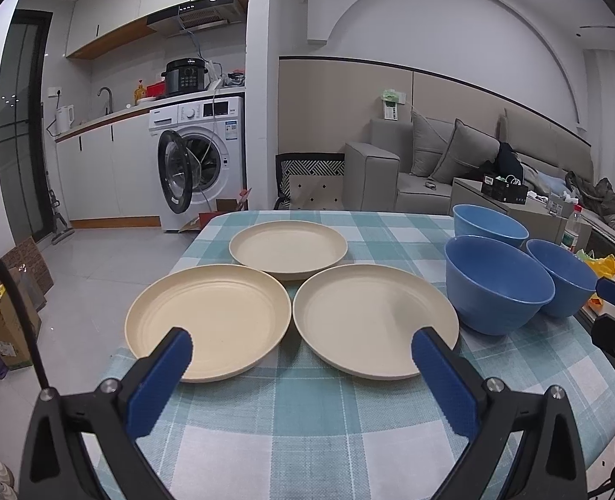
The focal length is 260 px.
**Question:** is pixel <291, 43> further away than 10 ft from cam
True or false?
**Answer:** False.

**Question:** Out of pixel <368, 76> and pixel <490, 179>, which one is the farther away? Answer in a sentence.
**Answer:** That's pixel <368, 76>.

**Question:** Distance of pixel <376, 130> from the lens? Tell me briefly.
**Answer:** 5.7 ft or so.

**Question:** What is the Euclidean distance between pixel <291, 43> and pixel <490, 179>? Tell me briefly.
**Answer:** Somewhere around 5.7 ft.

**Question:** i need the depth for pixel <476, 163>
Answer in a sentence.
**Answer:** Its depth is about 4.5 ft.

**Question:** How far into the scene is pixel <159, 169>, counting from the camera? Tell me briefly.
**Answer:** Maybe 4.5 ft.

